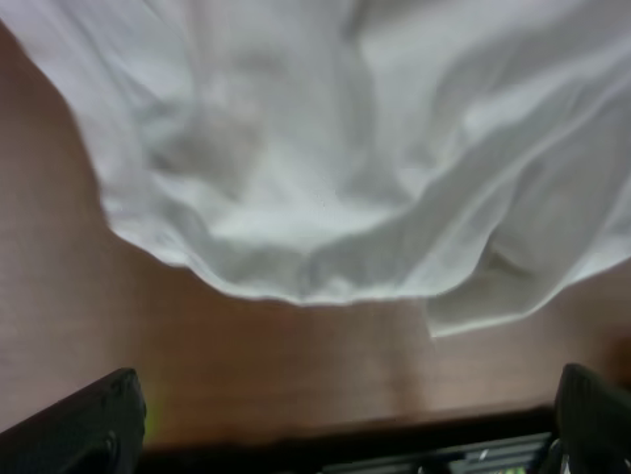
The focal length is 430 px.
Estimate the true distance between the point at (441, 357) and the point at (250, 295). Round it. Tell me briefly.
6 inches or so.
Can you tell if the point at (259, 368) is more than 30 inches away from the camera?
No
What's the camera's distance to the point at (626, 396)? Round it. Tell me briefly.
Close to 3 inches.
